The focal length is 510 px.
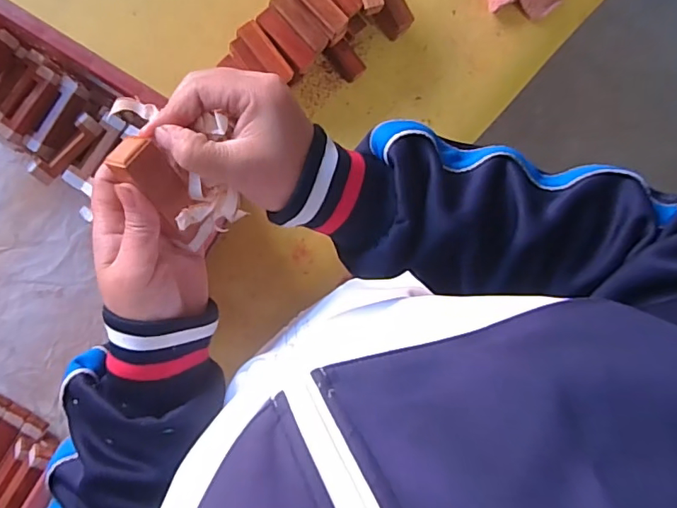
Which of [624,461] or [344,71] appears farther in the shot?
[344,71]

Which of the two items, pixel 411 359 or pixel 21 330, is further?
pixel 21 330

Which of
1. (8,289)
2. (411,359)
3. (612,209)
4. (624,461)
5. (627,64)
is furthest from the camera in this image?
(627,64)

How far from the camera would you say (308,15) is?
1.714ft

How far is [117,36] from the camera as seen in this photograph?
54.1 cm

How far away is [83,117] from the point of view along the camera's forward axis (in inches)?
16.98

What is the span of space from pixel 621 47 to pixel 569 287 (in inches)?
56.74

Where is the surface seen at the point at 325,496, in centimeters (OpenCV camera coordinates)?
(-0.8, 9.9, 22.7)

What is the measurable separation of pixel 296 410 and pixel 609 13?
5.176 feet

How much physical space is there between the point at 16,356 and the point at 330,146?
0.453 meters

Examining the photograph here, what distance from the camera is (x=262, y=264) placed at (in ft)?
1.925

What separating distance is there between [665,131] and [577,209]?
149.5 centimetres

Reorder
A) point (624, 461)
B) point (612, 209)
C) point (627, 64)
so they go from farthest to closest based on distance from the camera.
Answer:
1. point (627, 64)
2. point (612, 209)
3. point (624, 461)

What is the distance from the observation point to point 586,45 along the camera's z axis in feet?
4.728

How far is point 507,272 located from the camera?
0.311 m

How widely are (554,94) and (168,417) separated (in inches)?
57.09

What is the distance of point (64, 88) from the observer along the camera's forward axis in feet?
1.400

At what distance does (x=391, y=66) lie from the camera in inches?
23.99

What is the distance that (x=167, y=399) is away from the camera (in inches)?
12.08

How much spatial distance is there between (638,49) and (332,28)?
129.2 cm

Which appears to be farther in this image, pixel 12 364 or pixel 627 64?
pixel 627 64

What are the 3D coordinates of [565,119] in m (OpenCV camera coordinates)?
(0.606, -0.380, 1.466)

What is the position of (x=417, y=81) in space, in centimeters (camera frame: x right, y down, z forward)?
(9.3, -21.3, 61.8)
